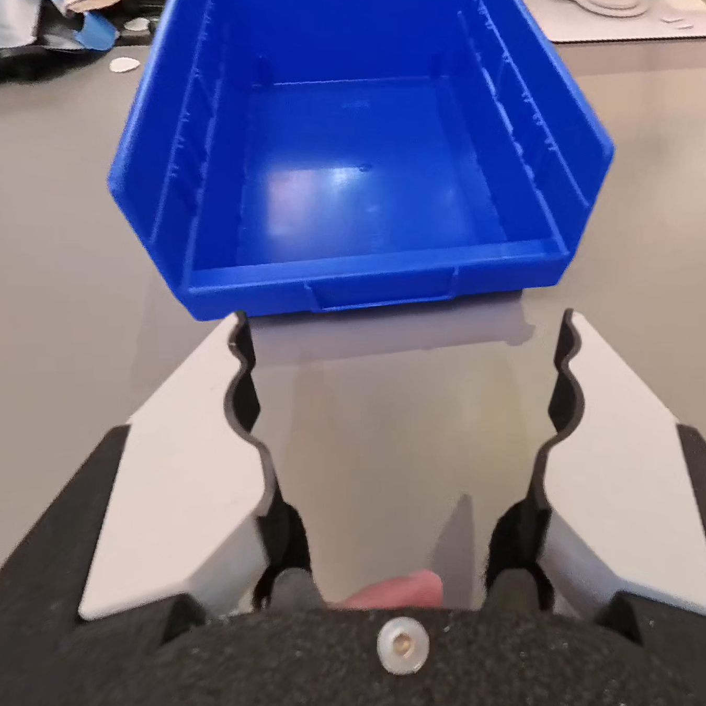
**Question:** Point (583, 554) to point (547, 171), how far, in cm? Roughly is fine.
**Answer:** roughly 22 cm

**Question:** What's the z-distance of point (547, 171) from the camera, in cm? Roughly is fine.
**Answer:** roughly 22 cm

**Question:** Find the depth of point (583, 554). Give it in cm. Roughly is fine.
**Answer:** roughly 6 cm

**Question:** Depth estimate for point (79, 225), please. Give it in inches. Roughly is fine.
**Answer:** roughly 13 in

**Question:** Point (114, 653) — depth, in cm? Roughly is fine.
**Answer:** roughly 6 cm

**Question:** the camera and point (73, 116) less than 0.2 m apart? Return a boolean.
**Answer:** false

